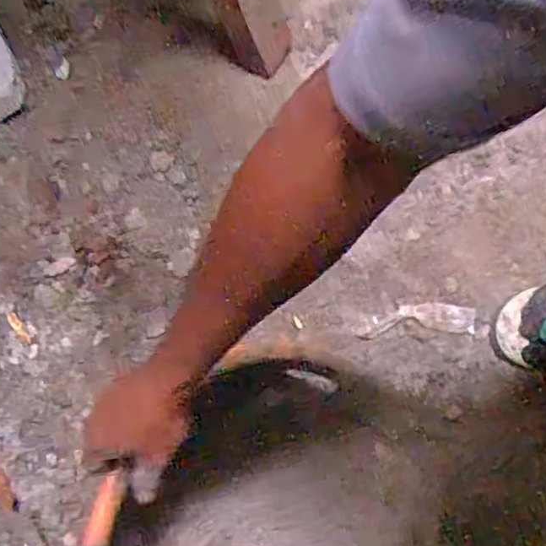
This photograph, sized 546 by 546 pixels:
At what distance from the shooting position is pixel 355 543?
2.398 feet

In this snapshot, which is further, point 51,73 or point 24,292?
point 51,73

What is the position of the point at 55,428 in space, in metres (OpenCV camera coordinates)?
(-0.270, 0.192, 0.776)

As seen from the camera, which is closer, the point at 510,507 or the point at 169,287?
the point at 510,507

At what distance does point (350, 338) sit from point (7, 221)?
511mm

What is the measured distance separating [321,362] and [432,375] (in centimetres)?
14.3

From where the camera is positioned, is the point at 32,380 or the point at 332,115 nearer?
the point at 32,380

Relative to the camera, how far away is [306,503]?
0.747m

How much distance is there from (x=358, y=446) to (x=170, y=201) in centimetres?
43.5

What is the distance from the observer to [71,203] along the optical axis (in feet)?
3.002

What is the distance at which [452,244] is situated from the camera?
2.884ft

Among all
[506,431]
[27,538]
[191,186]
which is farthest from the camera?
[191,186]

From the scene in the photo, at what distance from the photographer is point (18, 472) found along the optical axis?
0.749 metres

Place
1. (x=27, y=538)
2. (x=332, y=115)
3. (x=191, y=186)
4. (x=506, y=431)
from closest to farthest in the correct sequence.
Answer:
1. (x=27, y=538)
2. (x=506, y=431)
3. (x=191, y=186)
4. (x=332, y=115)

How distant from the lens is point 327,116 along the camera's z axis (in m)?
1.057

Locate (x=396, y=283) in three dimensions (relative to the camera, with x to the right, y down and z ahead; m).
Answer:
(0.166, 0.015, 0.866)

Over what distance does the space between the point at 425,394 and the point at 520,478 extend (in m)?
0.149

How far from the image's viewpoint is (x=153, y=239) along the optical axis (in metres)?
0.904

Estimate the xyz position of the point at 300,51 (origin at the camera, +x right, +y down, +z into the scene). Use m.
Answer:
(0.043, -0.347, 1.010)

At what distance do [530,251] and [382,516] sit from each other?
405 millimetres

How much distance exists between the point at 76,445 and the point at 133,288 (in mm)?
222

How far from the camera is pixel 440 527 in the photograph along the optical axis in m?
0.754

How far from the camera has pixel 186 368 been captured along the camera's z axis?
0.825 m
